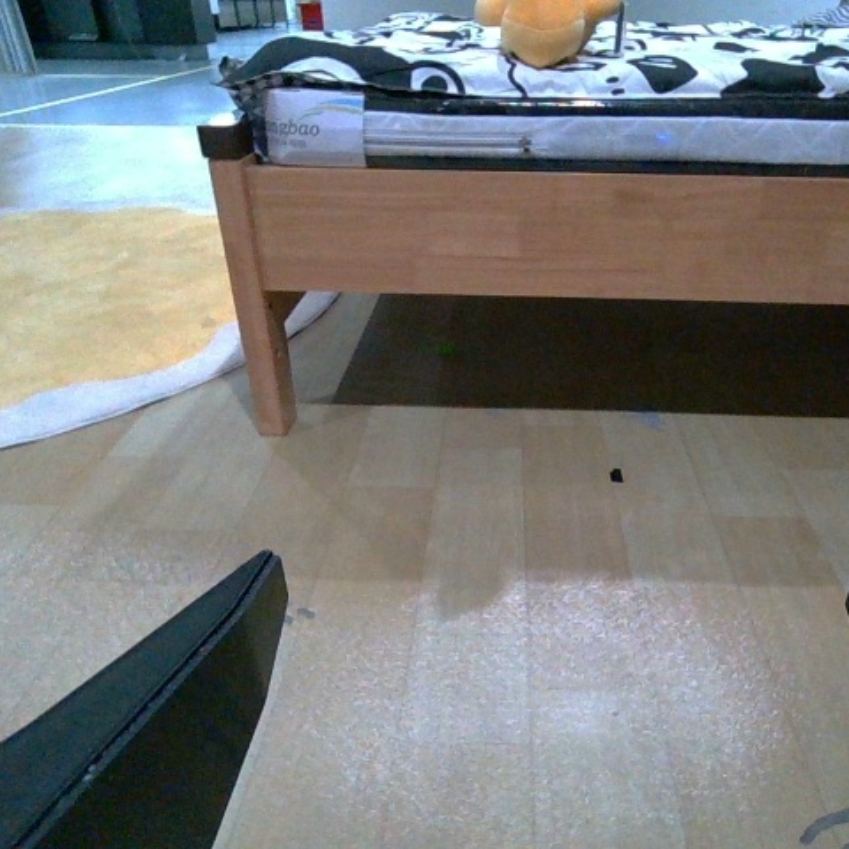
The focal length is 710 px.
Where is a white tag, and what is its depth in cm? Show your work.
Pixel: (313, 128)
Edges: (266, 127), (361, 127)
Size in pixels = 361 - 266 = 95 px
Physical size: about 11.8 cm
Depth = focal length * physical size / size in pixels = 710 * 11.8 / 95 = 88.2 cm
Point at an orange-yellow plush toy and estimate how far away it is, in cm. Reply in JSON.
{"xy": [545, 34], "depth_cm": 86.6}
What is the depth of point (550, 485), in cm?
100.4
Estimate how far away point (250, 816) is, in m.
0.585
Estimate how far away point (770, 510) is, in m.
0.957
